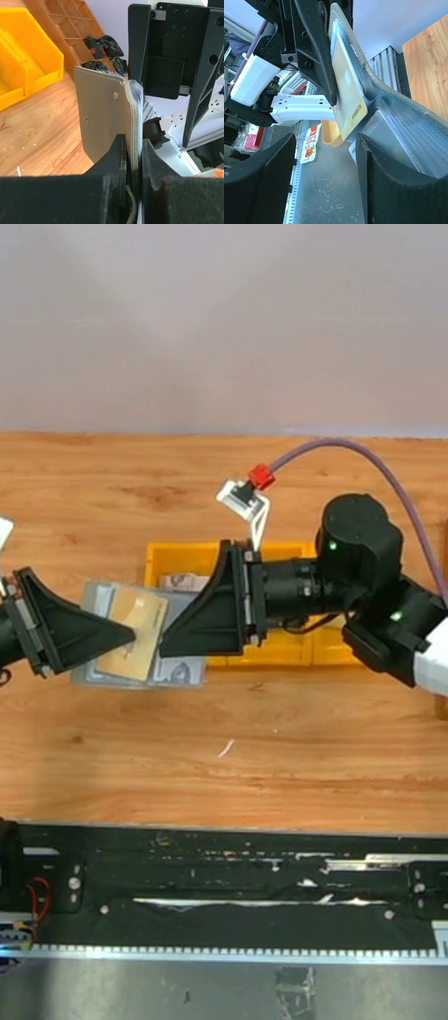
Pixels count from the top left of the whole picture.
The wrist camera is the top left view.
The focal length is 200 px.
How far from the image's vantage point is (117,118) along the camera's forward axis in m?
0.141

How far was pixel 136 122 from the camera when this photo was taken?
111 millimetres

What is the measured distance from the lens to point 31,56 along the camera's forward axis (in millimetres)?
551

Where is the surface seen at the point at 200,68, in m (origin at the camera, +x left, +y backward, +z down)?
(-0.079, -0.172, -0.039)

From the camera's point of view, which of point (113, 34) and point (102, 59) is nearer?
point (102, 59)

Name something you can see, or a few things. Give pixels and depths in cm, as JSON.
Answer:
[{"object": "card holder", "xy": [101, 112], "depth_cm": 16.1}]

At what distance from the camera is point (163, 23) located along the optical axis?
193 millimetres

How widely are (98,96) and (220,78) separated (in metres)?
0.290

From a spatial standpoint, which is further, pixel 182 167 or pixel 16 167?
pixel 182 167

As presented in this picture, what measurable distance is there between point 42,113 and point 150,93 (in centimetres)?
34.3

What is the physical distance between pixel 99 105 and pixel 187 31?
11.3 cm

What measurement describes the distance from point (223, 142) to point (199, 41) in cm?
267.5

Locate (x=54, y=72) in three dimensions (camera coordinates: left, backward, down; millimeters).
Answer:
(141, -527, -99)

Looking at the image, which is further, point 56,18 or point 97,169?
point 56,18

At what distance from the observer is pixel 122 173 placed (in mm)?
81

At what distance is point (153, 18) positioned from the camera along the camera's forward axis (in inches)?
7.62

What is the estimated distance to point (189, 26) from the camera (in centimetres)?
18.5

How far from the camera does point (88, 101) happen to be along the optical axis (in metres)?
0.179
